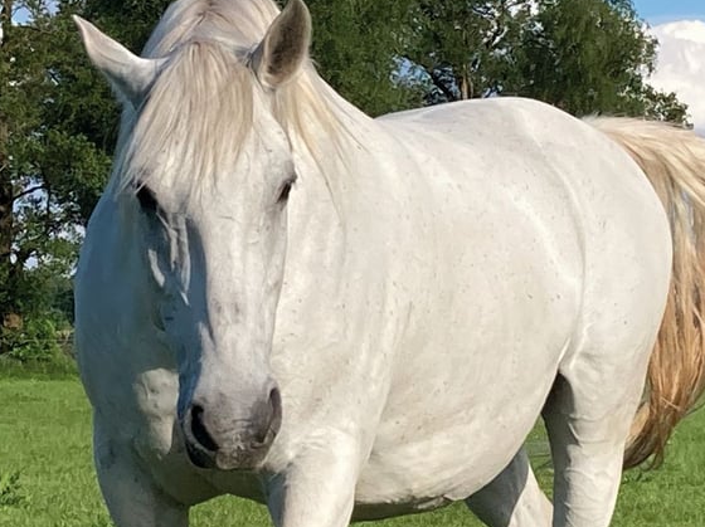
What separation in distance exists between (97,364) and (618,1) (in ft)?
129

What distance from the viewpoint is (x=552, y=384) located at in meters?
3.95

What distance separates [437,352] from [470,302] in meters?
0.18

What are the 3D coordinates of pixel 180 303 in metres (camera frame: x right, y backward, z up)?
(-0.32, -2.42, -0.07)

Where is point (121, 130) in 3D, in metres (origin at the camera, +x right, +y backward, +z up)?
(-0.49, -2.80, 0.29)

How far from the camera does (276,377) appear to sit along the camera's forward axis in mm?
2671

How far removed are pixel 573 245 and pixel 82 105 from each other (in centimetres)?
2810

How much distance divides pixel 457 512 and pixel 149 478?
6.59m

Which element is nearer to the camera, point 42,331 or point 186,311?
point 186,311

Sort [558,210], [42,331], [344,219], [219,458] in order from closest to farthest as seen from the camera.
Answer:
[219,458] → [344,219] → [558,210] → [42,331]

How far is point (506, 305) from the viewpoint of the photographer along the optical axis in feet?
11.5

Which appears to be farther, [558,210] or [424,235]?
[558,210]

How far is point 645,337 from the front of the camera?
4.25 metres

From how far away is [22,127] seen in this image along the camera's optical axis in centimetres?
3094

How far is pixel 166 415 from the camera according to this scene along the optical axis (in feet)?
9.06

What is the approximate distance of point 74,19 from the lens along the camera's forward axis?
2.82 m

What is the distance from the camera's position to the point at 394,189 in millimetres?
3151

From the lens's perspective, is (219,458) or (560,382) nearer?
(219,458)

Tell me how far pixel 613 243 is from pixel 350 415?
1595mm

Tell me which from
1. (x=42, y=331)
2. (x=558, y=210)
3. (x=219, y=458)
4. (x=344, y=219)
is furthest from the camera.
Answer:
(x=42, y=331)

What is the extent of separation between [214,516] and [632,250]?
17.2ft

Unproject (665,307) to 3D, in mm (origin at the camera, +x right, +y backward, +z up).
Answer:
(1080, -4536, -152)

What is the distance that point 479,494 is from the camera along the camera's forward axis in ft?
14.3
